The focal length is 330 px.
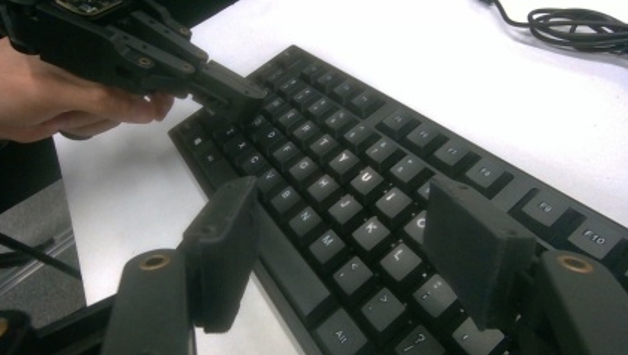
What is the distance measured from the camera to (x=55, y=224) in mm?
1189

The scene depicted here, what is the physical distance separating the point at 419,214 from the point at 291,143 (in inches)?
3.51

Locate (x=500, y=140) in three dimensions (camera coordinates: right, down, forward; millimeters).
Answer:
(109, -21, 189)

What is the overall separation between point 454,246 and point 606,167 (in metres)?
0.14

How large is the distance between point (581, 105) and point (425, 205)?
0.402 feet

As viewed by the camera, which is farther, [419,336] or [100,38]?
[100,38]

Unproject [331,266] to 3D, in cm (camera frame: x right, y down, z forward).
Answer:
(0.8, 4.1, 14.9)

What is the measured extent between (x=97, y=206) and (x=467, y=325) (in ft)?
0.84

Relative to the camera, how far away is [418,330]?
12.3cm

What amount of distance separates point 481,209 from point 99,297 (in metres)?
0.22

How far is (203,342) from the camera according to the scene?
161 millimetres

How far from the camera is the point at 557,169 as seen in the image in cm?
16.9

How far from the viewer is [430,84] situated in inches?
9.15

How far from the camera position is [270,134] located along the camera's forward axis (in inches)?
8.31

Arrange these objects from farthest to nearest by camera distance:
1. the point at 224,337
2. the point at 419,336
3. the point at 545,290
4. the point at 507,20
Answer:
the point at 507,20 > the point at 224,337 > the point at 419,336 > the point at 545,290

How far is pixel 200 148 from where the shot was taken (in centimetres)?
22.5

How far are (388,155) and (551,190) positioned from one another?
74 millimetres

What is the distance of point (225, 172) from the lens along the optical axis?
20.5 centimetres

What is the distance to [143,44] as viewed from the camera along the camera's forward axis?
17.8 cm

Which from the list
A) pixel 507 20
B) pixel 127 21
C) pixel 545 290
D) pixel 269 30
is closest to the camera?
pixel 545 290

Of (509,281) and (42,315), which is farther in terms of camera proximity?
(42,315)

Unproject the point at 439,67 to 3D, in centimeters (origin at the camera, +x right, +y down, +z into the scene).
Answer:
(9.3, -8.1, 24.0)

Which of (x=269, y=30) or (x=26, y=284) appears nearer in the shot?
(x=269, y=30)
